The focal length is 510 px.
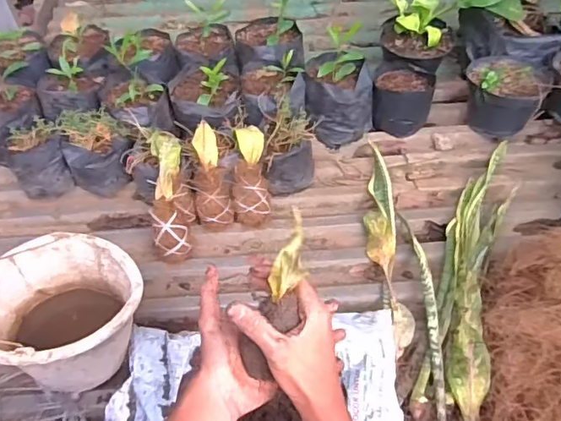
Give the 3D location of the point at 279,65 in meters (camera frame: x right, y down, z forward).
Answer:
(-0.003, -0.315, 1.116)

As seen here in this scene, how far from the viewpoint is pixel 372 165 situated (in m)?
1.130

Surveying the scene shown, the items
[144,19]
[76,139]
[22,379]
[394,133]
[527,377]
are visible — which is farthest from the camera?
[144,19]

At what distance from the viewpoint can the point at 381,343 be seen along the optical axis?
2.595ft

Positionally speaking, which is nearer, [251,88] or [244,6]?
[251,88]

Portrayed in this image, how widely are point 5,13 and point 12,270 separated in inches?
30.58

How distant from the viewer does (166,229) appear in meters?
0.926

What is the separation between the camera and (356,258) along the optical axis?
974 millimetres

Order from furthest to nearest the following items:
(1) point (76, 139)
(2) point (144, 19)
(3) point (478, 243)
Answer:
(2) point (144, 19)
(1) point (76, 139)
(3) point (478, 243)

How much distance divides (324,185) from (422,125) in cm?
28.7

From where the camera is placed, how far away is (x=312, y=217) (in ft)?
3.369

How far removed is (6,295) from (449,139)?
93.6 centimetres

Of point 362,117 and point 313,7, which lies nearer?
point 362,117

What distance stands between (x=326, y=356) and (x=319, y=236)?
0.567 m

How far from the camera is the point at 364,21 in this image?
4.905 feet

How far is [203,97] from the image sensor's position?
1.092 metres

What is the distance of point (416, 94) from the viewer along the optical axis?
3.684 ft

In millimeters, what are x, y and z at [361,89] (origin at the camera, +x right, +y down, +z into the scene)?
(175, -263, 1122)

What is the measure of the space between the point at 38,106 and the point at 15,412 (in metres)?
0.631

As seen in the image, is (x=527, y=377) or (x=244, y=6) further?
(x=244, y=6)

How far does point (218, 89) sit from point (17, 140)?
0.431 metres

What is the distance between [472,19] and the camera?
4.238 feet

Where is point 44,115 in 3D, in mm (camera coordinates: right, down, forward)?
(-504, -203, 1081)
